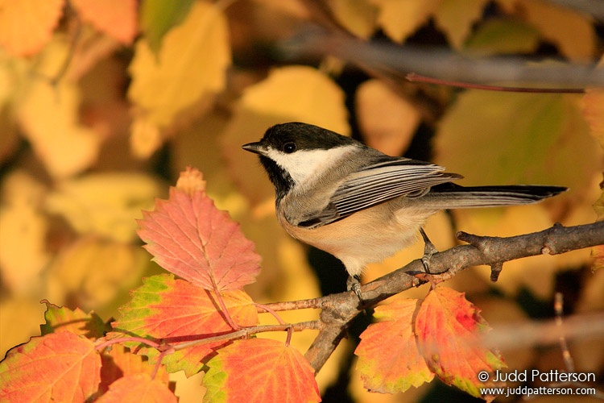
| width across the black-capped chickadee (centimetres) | 6.1 |
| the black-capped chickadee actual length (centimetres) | 13.8 |
